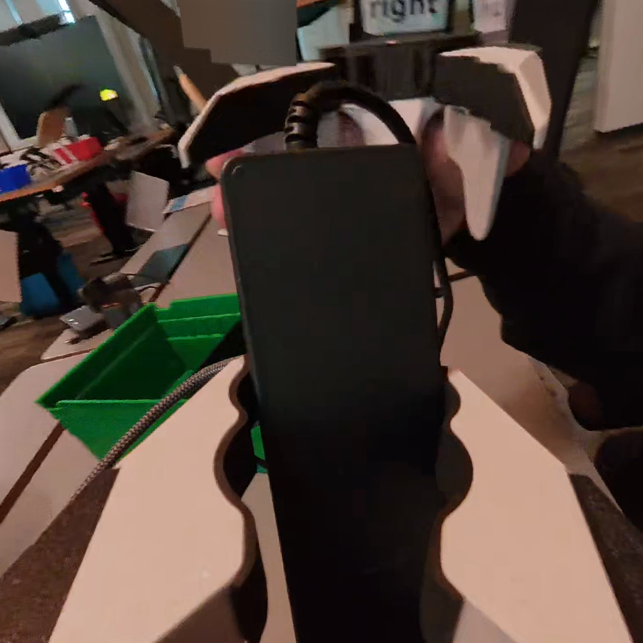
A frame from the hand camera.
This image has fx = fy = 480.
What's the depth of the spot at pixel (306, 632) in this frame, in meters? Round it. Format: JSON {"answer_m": 0.11}
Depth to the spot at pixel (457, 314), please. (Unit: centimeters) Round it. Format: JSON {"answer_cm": 63}
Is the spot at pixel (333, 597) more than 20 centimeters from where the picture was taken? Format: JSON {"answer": false}
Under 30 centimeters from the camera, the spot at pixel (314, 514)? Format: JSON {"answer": true}
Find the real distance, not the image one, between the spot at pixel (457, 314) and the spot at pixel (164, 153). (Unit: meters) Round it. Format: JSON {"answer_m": 4.62}
